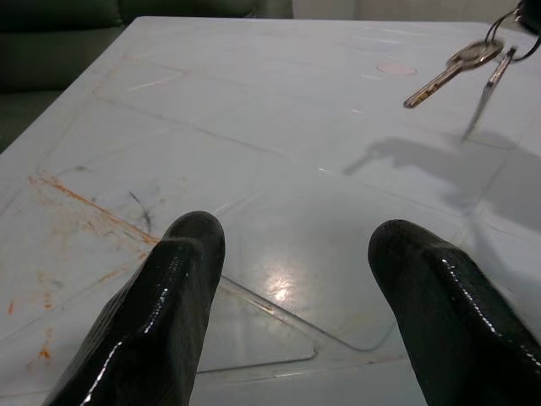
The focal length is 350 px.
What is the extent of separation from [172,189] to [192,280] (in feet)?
0.493

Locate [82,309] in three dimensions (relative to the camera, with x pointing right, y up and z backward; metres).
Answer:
(-0.079, -0.044, -0.143)

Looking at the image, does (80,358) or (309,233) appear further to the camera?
(309,233)

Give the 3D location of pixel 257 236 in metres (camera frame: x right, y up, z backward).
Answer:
(-0.008, -0.017, -0.180)

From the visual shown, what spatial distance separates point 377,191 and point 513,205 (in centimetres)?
7.9

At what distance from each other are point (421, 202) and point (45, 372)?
0.650ft

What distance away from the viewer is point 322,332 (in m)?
0.137

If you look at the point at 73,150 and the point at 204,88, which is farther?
the point at 204,88

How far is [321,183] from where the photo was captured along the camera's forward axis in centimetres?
22.0

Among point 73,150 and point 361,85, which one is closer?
point 73,150

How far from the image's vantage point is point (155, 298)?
62 millimetres

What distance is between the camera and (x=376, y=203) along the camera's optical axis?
0.204 meters

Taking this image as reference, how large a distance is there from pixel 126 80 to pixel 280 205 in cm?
27.8

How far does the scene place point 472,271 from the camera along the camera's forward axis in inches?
2.68

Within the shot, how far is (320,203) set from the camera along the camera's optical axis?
0.203 m

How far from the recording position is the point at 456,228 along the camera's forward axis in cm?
18.6

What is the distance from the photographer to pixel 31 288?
151mm
